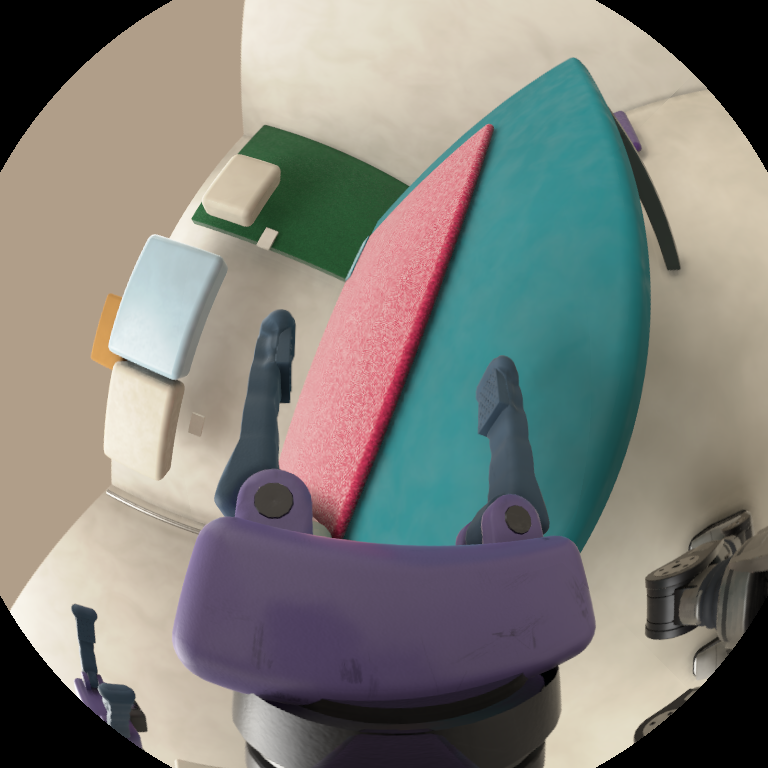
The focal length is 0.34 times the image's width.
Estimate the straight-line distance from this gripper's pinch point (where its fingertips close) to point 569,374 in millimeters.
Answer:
116

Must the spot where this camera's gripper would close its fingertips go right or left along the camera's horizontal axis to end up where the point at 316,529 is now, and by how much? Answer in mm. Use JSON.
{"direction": "left", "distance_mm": 95}

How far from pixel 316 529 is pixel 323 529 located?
0.010 meters

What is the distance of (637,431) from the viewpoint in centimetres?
50.7

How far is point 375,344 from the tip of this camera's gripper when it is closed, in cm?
30.3

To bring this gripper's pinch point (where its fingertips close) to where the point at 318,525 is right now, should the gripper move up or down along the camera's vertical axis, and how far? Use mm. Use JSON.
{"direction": "down", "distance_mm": 205}

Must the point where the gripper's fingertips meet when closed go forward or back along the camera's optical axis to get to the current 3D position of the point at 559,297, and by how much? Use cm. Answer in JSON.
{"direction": "forward", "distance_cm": 2.8}

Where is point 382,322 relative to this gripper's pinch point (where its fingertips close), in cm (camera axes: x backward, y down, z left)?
(-30.6, -8.9, 0.8)

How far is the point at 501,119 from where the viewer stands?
1.077ft

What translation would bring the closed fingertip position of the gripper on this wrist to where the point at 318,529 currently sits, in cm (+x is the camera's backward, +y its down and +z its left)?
(-17.4, 21.0, 9.3)

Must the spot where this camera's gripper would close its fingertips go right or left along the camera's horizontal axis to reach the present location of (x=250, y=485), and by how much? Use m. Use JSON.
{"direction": "left", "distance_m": 0.036}

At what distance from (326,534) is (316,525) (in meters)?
0.020

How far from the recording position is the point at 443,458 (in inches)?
8.93

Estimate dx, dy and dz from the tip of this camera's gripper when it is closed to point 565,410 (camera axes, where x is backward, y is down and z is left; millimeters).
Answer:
(-3, 32, -108)

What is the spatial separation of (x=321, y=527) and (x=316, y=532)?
10 mm

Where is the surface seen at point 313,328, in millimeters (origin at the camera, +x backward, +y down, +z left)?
(-2399, -524, 666)

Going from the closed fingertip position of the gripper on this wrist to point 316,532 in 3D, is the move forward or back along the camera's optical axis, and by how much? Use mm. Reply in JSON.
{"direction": "forward", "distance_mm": 170}

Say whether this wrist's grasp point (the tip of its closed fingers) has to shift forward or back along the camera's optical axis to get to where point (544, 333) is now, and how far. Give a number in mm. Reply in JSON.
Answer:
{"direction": "forward", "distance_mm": 35}

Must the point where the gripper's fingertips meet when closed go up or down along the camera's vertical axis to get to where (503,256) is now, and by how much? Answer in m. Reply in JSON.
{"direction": "up", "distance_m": 0.119}

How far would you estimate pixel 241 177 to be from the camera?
4.242ft
